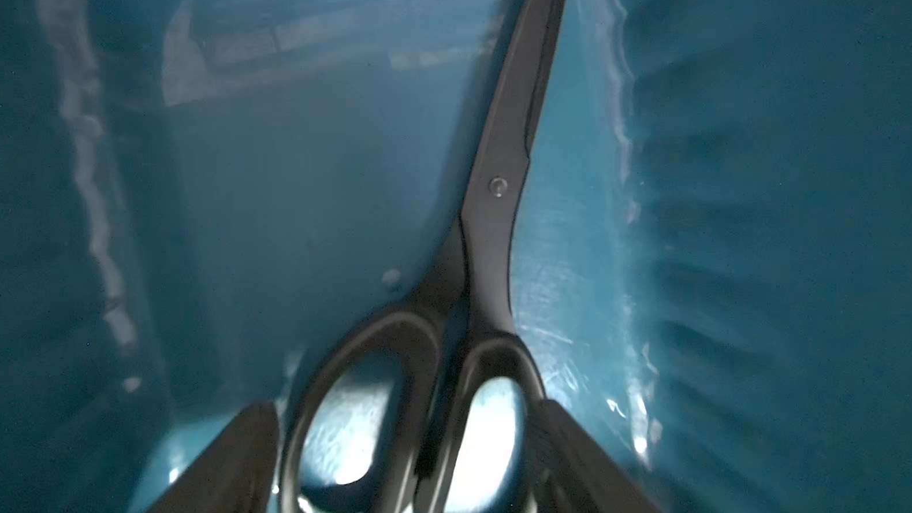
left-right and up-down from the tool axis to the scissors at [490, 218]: 2.1 centimeters to the right; 3.5 centimeters up
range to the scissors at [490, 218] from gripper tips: 5.2 centimeters
